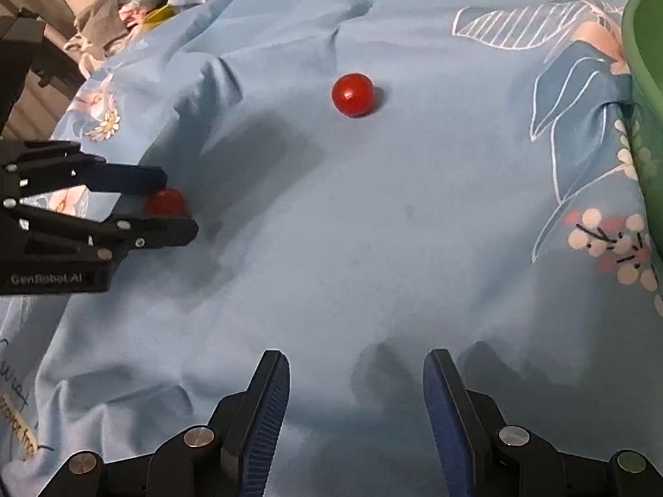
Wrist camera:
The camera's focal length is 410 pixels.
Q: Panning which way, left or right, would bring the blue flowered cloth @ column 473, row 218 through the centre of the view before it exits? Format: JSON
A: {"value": "right"}
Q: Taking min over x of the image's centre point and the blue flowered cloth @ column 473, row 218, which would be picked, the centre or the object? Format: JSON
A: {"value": "the centre"}
